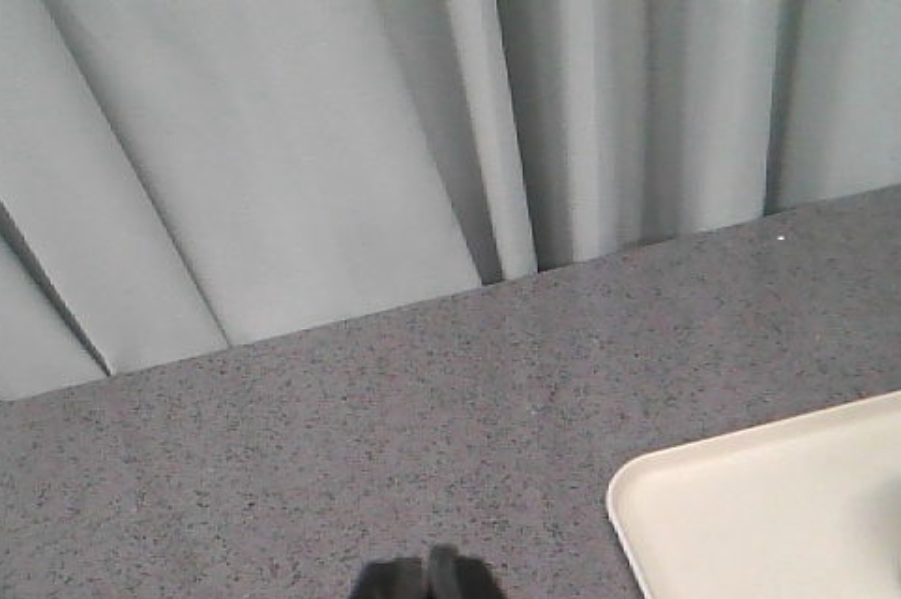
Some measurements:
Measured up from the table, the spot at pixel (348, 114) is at 15 cm.
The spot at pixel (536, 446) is 0 cm above the table.
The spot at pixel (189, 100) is 18 cm above the table.
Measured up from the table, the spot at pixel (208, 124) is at 16 cm.
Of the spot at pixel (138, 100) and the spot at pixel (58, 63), the spot at pixel (138, 100) is lower.
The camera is 40 cm above the table.
